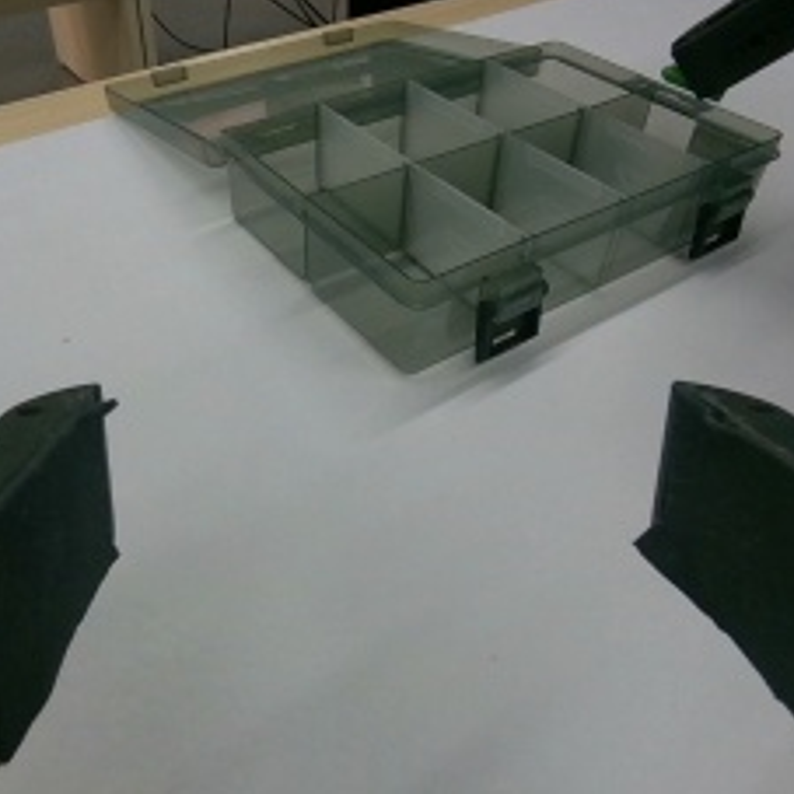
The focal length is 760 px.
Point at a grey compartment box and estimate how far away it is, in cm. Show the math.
Location: (421, 197)
Endpoints: (239, 222), (778, 137)
Apparent size = sqrt((778 - 239)^2 + (222 - 137)^2) = 546 px
True size: about 22.2 cm
Depth = focal length * true size / apparent size = 760 * 22.2 / 546 = 30.9 cm
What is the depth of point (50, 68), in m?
2.140
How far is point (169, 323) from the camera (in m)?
0.283
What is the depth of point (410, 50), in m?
0.471
